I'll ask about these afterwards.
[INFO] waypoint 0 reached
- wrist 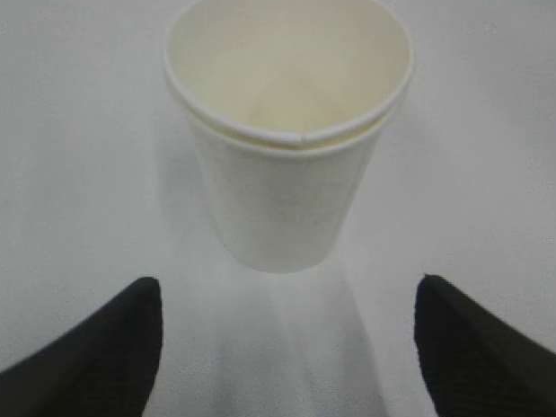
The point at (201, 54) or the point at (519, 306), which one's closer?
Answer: point at (201, 54)
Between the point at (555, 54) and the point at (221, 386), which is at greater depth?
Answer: point at (555, 54)
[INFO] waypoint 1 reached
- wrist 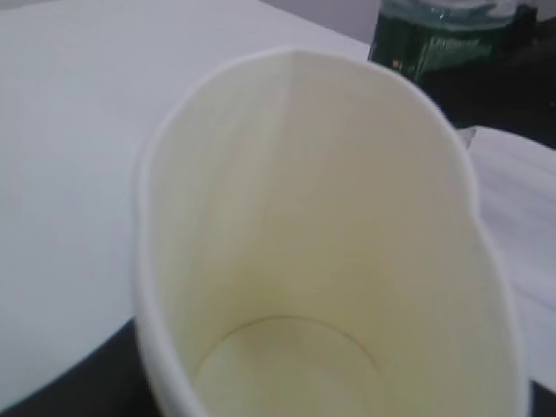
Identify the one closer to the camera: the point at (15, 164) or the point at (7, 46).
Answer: point at (15, 164)
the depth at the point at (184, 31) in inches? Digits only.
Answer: 20.2
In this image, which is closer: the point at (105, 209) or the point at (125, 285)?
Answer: point at (125, 285)
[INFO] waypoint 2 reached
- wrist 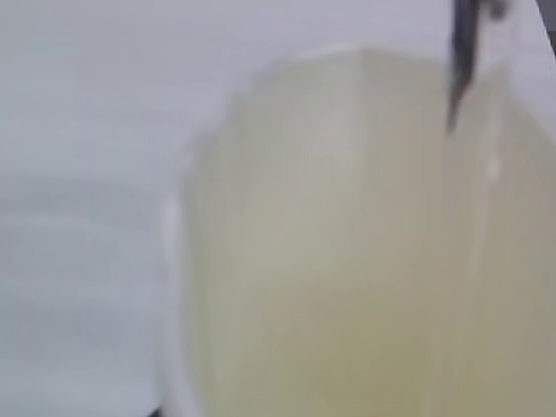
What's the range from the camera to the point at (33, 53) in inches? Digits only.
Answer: 14.3
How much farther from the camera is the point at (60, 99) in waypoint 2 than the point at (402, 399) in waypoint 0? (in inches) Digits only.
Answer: 7.2
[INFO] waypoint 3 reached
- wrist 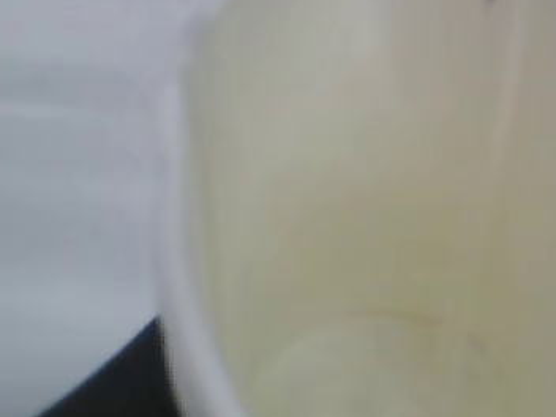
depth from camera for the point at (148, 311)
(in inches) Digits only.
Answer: 8.5
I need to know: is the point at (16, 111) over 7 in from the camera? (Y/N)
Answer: Y
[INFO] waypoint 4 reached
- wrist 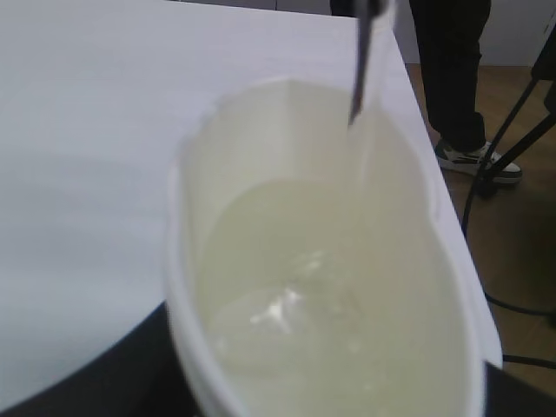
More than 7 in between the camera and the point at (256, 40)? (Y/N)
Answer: Y
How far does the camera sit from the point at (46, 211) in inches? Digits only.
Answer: 9.4
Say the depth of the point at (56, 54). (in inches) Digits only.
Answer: 14.4
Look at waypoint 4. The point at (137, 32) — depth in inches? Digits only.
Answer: 16.0
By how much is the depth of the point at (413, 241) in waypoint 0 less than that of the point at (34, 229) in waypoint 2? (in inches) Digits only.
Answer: 3.1
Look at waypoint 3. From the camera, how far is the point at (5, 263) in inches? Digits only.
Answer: 8.9
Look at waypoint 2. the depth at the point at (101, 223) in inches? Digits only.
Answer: 10.6
